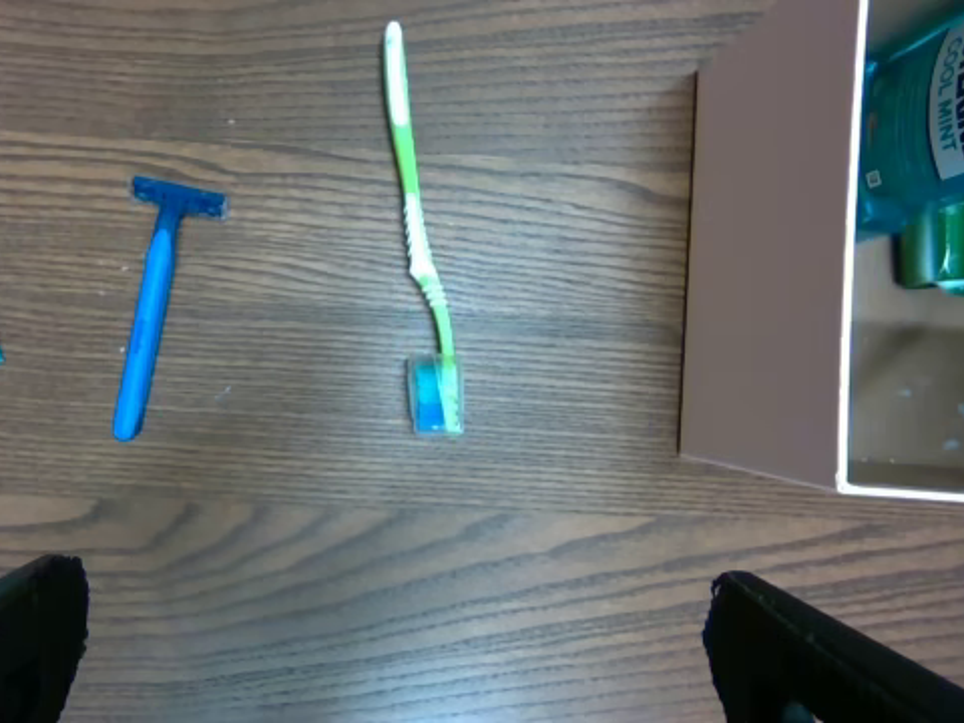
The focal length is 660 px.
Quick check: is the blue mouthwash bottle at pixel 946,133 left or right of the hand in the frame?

right

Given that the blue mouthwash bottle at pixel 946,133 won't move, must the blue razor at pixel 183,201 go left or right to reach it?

right

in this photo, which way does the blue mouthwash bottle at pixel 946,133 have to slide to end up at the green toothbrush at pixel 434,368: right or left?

left

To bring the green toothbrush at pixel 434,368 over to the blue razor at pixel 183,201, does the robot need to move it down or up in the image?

up

